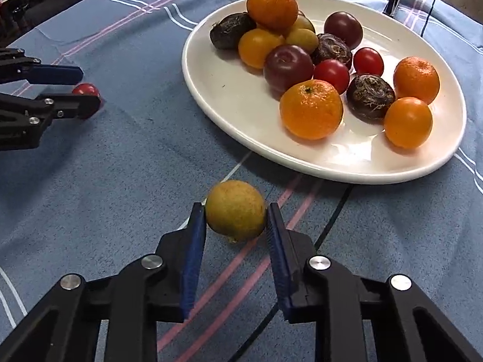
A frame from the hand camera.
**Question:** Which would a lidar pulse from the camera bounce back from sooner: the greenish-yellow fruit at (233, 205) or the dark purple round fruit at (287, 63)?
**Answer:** the greenish-yellow fruit

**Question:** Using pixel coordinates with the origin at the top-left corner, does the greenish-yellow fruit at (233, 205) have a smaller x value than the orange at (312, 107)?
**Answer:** yes

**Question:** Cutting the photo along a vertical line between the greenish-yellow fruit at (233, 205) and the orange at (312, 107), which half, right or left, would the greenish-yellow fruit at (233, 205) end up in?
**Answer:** left

